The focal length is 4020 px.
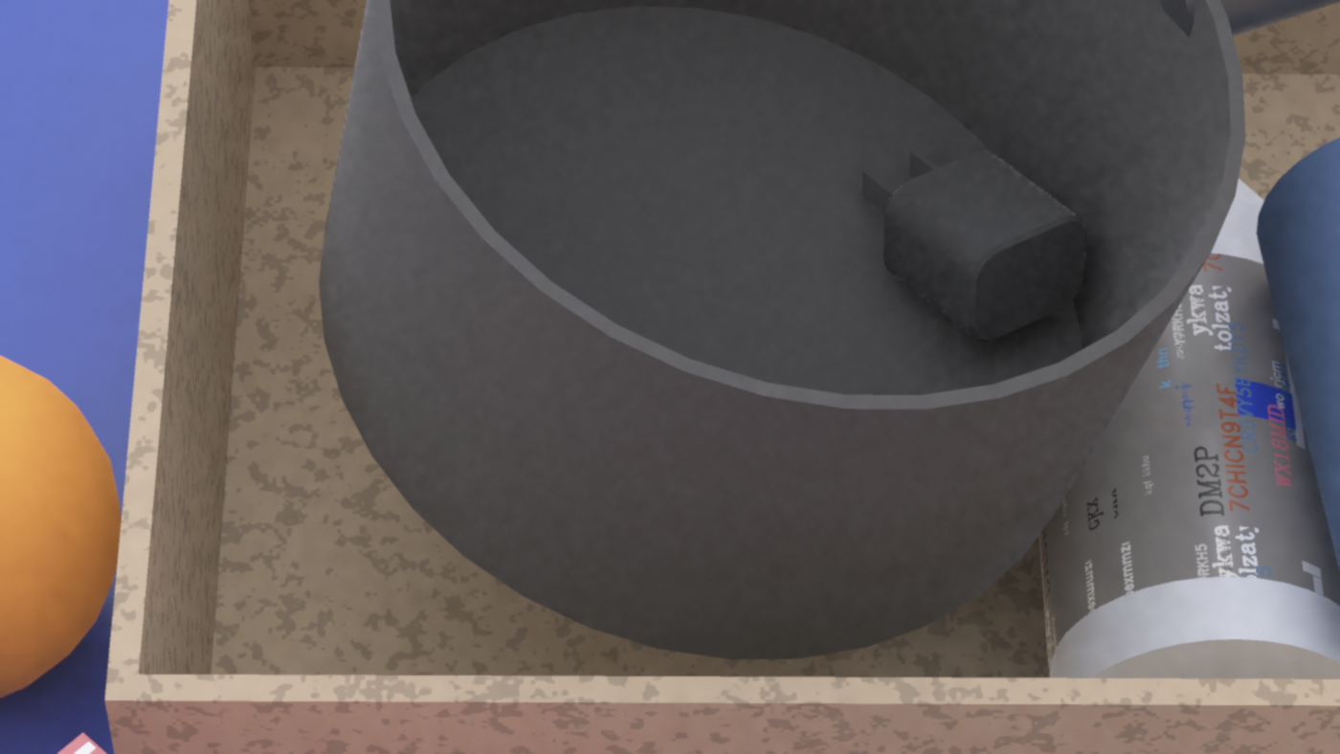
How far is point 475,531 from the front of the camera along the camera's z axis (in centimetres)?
78.6

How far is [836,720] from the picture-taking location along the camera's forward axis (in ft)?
2.413

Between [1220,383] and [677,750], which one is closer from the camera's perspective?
[677,750]

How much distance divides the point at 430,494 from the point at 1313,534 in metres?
0.183

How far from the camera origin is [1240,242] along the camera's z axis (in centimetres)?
86.5

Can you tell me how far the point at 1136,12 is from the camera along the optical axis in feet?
2.672

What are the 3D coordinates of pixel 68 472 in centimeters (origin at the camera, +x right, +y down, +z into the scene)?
(-12.5, 2.0, 83.3)

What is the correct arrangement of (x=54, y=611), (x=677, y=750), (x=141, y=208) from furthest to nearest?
(x=141, y=208) → (x=54, y=611) → (x=677, y=750)

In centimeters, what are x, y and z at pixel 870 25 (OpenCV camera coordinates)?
(4.4, -7.7, 87.5)

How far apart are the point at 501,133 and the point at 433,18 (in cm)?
3.2

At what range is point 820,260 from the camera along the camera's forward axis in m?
0.849

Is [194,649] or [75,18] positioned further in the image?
[75,18]

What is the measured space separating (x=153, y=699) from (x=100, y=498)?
12.0 centimetres

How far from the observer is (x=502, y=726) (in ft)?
2.416

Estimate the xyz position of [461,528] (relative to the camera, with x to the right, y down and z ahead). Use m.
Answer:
(-0.041, 0.030, 0.789)

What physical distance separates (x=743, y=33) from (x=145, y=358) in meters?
0.173

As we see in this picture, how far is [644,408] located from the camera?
727 mm

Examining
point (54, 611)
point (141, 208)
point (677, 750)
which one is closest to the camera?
point (677, 750)

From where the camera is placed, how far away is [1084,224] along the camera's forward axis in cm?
83.2

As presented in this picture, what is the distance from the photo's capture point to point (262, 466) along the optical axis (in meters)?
0.904

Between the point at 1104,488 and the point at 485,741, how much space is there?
0.529ft

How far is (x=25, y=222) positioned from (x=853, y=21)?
20.9cm
